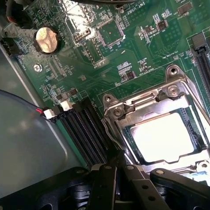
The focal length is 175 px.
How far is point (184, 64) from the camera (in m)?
0.125
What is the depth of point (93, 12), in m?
0.129
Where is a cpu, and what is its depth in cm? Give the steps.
Position in the image: (164, 137)
Endpoints: (139, 149), (187, 131)
Size in the image = √((187 - 139)² + (149 - 131)²) = 51 px
Real size ≈ 4.3 cm
Depth = focal length × real size / size in the image = 175 × 4.3 / 51 = 14.8 cm
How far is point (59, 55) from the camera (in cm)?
15.0
